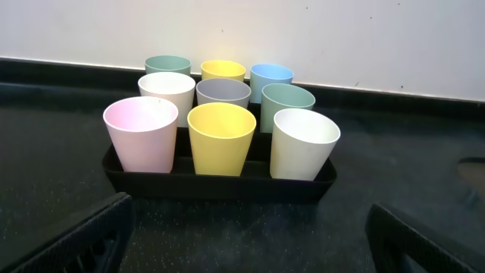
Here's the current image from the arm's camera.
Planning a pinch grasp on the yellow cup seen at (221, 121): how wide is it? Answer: Probably around 7cm.
